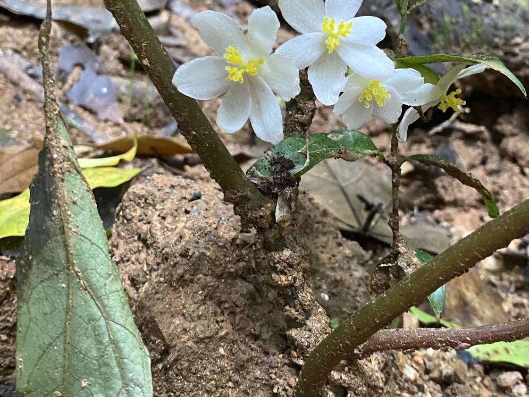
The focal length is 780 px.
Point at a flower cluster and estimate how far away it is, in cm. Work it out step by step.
Location: (315, 52)
Opposite edges: (185, 64), (481, 70)
Span in pixels = sqrt((481 - 185)**2 + (70 - 64)**2) = 296 px
True span ~ 7.0 cm
Depth = focal length * true span / span in pixels = 780 * 7.0 / 296 = 18.4 cm
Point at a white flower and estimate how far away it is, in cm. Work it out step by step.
Location: (241, 72)
Opposite edges: (211, 12), (275, 142)
Span in pixels = sqrt((275 - 211)**2 + (142 - 12)**2) = 145 px
True span ~ 3.5 cm
Depth = focal length * true span / span in pixels = 780 * 3.5 / 145 = 18.8 cm
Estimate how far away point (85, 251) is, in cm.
18.3
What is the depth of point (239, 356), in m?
0.217
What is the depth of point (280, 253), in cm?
21.0
